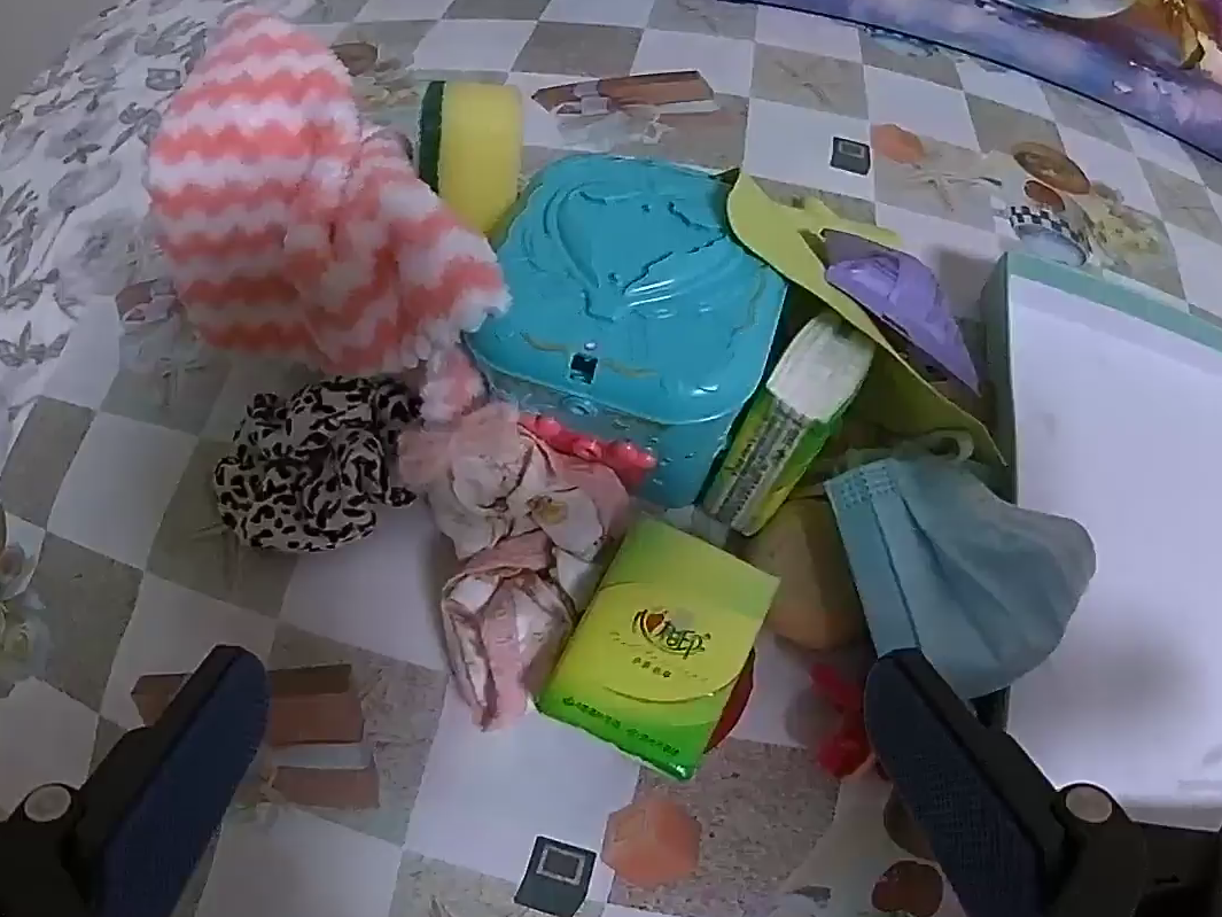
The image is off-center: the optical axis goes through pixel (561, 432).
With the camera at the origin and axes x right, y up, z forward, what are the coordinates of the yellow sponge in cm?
(-2.6, 8.8, 18.6)
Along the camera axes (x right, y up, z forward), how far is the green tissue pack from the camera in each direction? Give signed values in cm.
(2.6, -5.4, 18.3)
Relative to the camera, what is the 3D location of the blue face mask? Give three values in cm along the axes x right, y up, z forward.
(11.4, -3.5, 17.9)
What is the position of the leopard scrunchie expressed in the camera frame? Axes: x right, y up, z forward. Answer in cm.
(-8.5, -0.7, 22.6)
